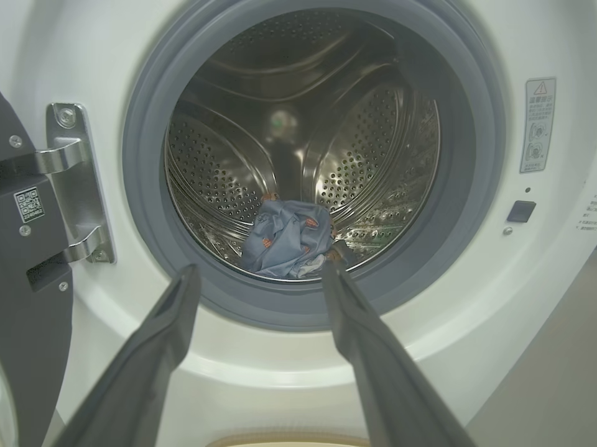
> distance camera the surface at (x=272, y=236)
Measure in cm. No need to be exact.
Roughly 42 cm.
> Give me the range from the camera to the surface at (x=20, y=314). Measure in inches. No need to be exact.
7 in or so.
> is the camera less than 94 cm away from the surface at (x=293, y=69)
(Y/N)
Y
